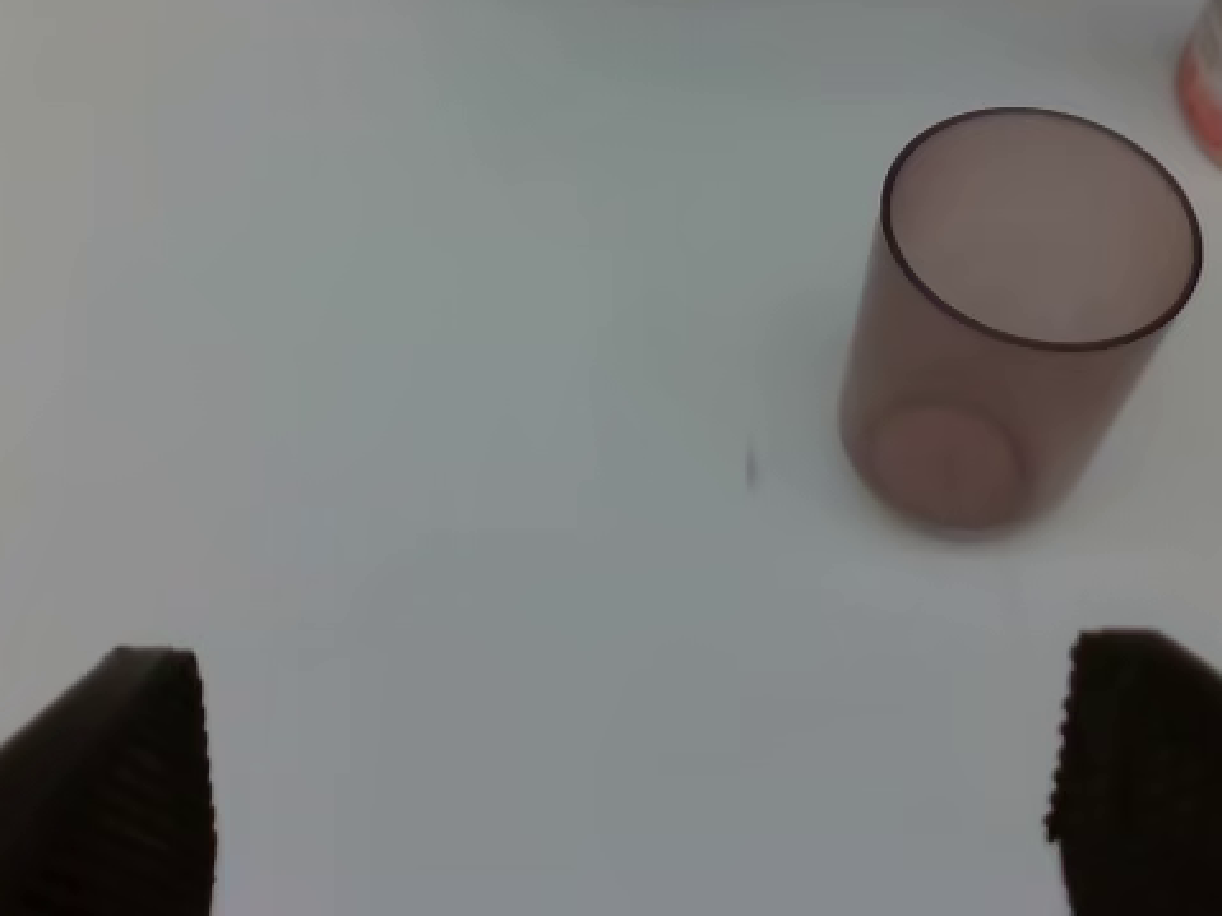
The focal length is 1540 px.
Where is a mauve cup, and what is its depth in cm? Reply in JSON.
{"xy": [1031, 271], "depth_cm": 37.6}
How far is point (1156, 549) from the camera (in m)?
0.402
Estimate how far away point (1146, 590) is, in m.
0.395
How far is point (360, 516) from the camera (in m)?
0.405
